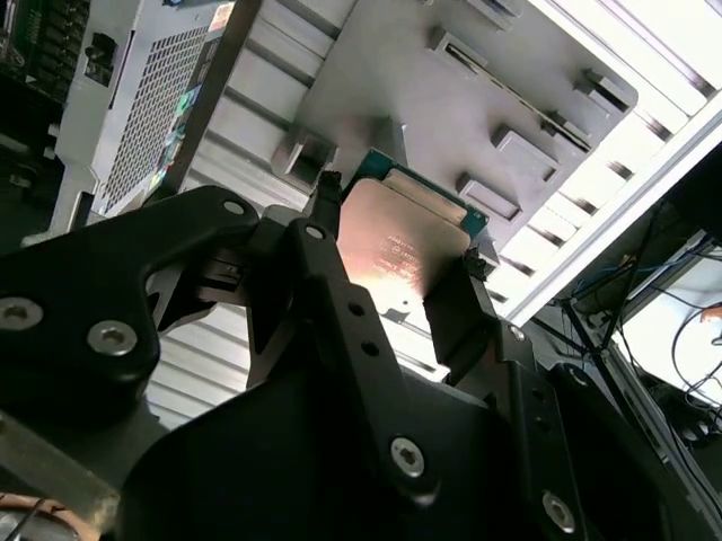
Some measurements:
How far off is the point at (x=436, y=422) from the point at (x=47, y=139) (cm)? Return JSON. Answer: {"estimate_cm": 38.9}
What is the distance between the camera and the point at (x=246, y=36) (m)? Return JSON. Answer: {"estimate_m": 0.311}
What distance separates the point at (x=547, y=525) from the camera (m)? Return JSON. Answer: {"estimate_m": 0.063}
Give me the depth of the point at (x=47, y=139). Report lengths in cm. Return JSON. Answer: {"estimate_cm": 34.4}
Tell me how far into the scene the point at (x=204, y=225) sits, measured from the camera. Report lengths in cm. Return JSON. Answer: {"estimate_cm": 9.5}
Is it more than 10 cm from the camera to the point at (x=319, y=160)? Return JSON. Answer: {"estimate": true}
